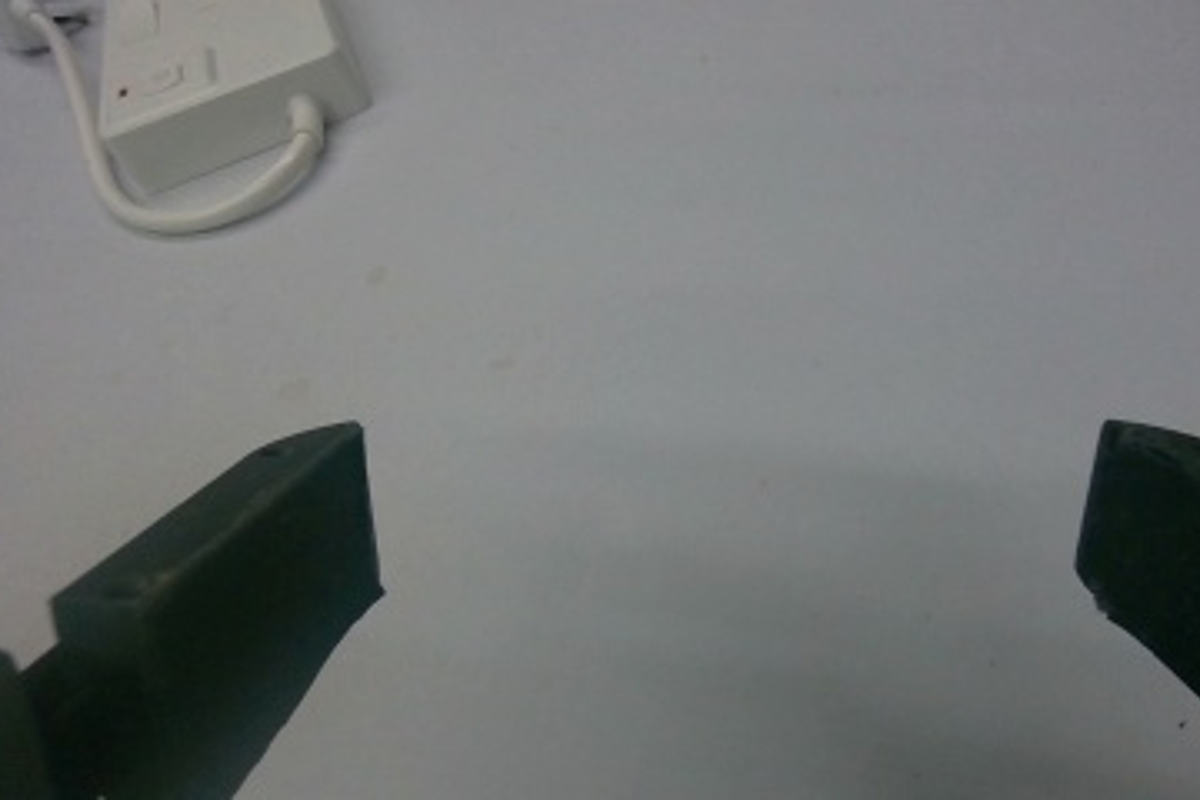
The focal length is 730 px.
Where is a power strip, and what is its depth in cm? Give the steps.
Location: (208, 58)
Edges: (101, 96), (368, 96)
Span in pixels = 368 − 101 = 267 px
Physical span ≈ 9.3 cm
Distance from the camera = focal length × physical span / span in pixels = 730 × 9.3 / 267 = 25.4 cm
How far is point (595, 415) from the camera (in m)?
0.174
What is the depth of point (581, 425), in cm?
17.3
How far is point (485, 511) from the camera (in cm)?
16.3
